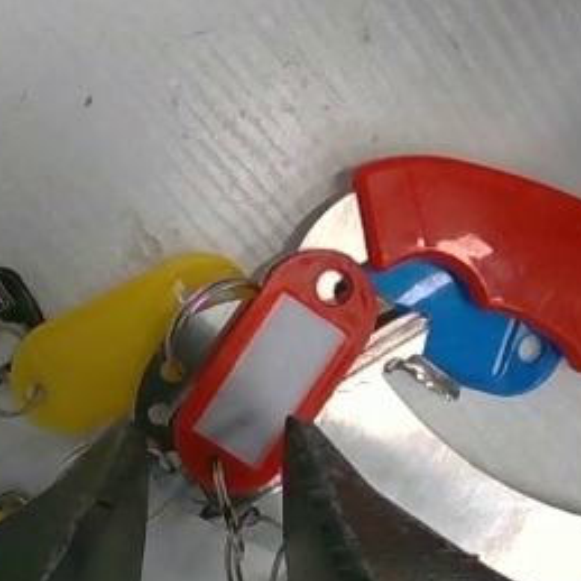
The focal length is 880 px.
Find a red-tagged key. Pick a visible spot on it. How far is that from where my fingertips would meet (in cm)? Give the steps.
Where the fingertips would meet: pixel (219, 434), depth ≈ 14.9 cm
Red-tagged key: pixel (290, 346), depth ≈ 16.0 cm
Ahead = object depth - fingertip depth = 16.0 - 14.9 = 1.1 cm
Right of the fingertips ≈ 1.3 cm
Down from the fingertips ≈ -1.5 cm
Distance = √(ahead² + right² + down²) = √(1.1² + 1.3² + (-1.5)²) = 2.3 cm
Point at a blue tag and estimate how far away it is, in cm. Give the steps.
Pixel: (490, 351)
Opposite edges: (434, 363), (474, 304)
Size in pixels = √((474 - 434)² + (363 - 304)²) = 71 px
Physical size ≈ 1.4 cm
Distance from the camera = focal length × physical size / size in pixels = 880 × 1.4 / 71 = 17.4 cm
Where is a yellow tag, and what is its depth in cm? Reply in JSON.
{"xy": [90, 353], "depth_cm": 16.3}
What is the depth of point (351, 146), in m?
0.169
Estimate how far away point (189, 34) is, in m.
0.162
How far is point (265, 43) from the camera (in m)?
0.164
